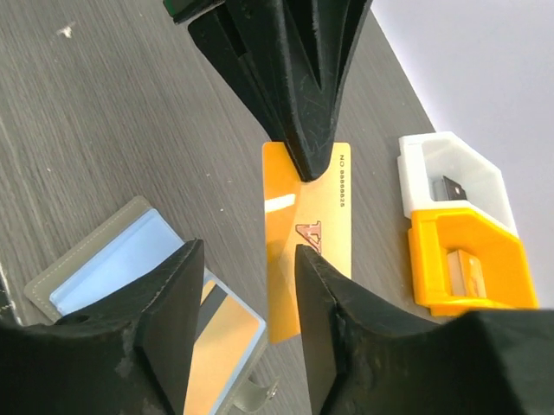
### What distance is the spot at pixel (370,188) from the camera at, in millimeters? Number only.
499

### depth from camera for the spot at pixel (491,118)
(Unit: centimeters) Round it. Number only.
67

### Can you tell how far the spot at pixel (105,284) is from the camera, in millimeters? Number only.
237

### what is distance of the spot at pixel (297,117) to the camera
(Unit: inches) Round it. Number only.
6

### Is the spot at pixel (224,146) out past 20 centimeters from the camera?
yep

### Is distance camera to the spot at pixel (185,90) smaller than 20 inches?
yep

